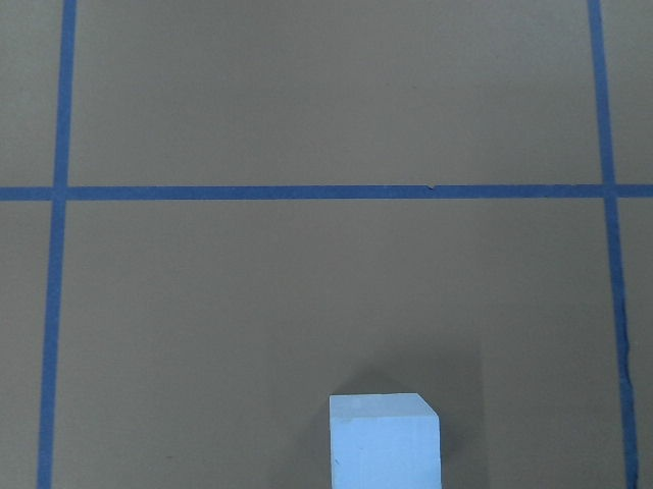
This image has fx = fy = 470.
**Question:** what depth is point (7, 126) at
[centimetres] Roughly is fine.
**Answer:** 35 centimetres

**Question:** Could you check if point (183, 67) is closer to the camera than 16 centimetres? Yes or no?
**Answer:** no

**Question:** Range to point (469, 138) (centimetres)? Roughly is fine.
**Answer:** 36 centimetres

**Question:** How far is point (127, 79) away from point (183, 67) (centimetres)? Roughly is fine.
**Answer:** 4 centimetres

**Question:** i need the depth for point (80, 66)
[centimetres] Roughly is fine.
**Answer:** 35 centimetres

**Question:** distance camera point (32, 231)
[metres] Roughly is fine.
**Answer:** 0.34 metres

